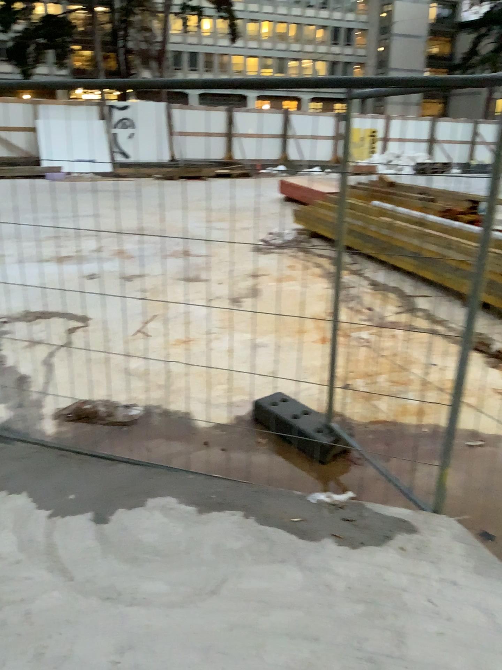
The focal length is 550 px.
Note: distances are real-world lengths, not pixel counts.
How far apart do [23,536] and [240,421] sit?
161 centimetres

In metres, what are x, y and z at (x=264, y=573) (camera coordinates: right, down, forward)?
(0.05, 0.90, 2.03)

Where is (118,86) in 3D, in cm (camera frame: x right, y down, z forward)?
(-55, -100, 230)

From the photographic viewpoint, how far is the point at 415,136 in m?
1.99

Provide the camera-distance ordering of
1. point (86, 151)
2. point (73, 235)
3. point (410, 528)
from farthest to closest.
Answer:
point (73, 235) → point (86, 151) → point (410, 528)

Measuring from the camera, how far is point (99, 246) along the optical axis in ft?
8.46

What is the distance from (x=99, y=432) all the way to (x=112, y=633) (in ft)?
5.25

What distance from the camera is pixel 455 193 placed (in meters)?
2.01

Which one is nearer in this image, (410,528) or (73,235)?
(410,528)

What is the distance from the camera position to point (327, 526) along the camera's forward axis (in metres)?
2.28

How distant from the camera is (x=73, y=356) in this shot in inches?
161

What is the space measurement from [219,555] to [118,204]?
5.08 feet

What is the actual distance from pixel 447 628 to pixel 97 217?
6.93ft

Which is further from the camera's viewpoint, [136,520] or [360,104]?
[360,104]

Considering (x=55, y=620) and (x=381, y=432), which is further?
(x=381, y=432)

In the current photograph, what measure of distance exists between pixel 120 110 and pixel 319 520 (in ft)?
6.25

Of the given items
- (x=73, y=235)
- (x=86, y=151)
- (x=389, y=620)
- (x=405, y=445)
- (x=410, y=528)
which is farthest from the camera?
(x=405, y=445)

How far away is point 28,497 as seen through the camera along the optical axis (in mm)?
2486

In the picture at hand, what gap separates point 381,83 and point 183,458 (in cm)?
209

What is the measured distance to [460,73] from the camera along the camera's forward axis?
6.14ft

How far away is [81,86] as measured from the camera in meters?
2.32

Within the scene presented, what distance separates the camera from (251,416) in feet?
11.7

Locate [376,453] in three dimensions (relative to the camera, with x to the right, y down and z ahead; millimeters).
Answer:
(736, 727, 3225)
